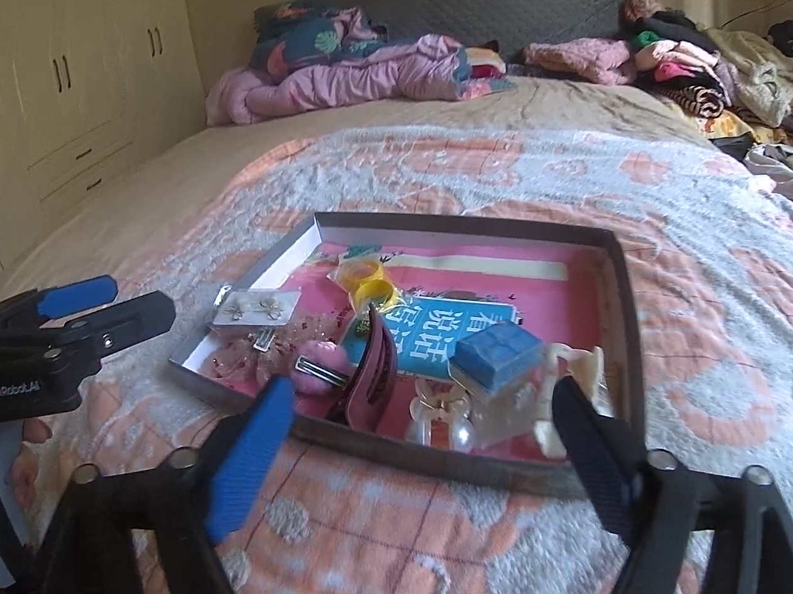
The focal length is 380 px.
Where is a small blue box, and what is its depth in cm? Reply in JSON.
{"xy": [493, 356], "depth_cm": 18.5}
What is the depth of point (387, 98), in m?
1.253
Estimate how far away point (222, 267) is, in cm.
39.1
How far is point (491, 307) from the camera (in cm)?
29.3
